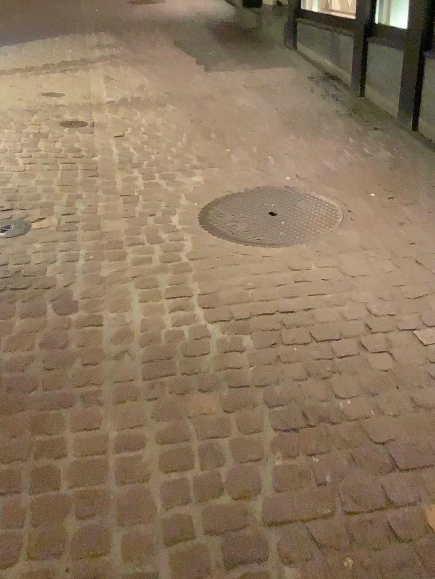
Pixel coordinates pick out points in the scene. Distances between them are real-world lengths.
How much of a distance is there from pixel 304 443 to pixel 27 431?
2.56 ft

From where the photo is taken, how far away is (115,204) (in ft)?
11.2

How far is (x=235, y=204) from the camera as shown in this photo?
3381 mm

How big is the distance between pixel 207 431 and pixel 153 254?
3.83ft

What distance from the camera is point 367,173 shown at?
146 inches

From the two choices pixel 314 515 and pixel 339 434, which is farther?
pixel 339 434

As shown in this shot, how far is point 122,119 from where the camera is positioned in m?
4.71

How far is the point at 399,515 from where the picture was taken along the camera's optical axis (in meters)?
1.62

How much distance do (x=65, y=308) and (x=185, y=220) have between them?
0.91m

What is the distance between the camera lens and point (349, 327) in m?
2.36

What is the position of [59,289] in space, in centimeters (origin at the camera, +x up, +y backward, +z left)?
(0, -265, 62)

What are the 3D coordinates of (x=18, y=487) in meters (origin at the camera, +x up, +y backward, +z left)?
(-0.50, -1.74, 0.51)

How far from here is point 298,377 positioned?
6.94 ft

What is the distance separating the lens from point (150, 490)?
1735mm

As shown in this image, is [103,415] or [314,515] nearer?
[314,515]

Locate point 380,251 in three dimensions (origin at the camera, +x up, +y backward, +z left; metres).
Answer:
(0.16, -2.86, -0.70)

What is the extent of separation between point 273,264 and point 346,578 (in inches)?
59.4

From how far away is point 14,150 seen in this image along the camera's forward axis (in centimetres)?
411

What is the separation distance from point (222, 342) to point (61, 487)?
77cm

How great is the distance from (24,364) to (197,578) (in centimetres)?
99
